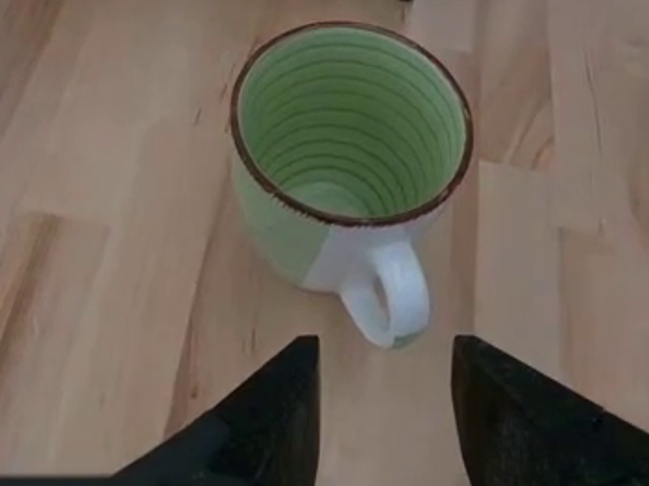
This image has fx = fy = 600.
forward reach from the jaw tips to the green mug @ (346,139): 0.176 metres.
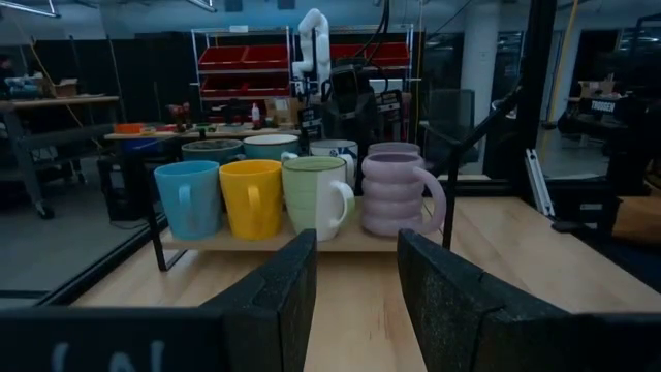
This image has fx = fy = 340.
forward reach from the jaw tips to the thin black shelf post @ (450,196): 0.300 metres.
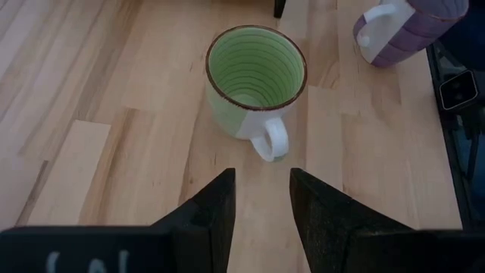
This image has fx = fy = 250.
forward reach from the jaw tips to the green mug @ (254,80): 0.179 metres.
